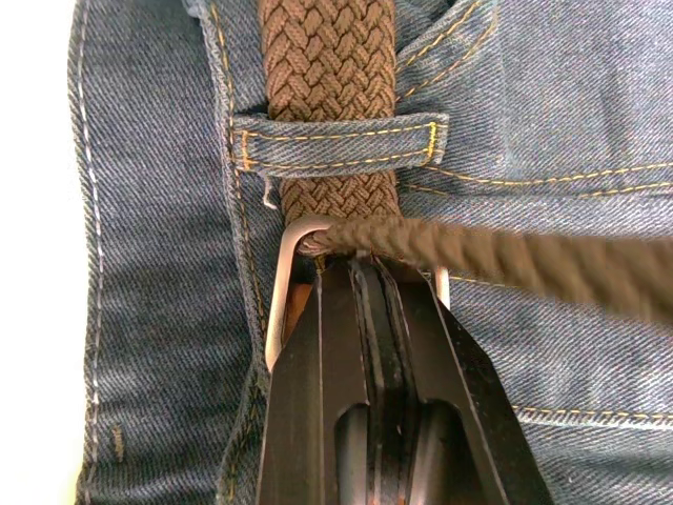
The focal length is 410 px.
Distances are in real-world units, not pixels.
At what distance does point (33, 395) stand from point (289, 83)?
9.3 cm

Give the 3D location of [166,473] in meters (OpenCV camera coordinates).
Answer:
(-0.037, 0.049, 0.090)

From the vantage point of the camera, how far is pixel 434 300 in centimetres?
7.2

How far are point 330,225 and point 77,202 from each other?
0.213 ft

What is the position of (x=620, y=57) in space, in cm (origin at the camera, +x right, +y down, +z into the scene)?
(8.6, -5.8, 12.3)

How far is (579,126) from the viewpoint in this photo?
0.118 metres

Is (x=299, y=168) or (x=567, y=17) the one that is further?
(x=567, y=17)

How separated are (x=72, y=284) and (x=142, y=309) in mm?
22

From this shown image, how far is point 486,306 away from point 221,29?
9.0 cm

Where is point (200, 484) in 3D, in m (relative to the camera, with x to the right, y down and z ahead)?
(-0.030, 0.052, 0.090)

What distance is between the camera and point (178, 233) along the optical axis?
0.098m

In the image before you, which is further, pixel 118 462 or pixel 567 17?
pixel 567 17

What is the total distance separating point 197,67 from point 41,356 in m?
0.078

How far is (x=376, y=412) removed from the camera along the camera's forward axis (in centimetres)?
6.0

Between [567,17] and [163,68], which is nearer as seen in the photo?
[163,68]

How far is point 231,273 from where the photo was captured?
0.324 ft

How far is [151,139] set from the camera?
94mm

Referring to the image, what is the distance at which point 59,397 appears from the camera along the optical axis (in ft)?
0.321

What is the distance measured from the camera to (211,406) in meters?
0.094

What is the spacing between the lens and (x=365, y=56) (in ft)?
0.291
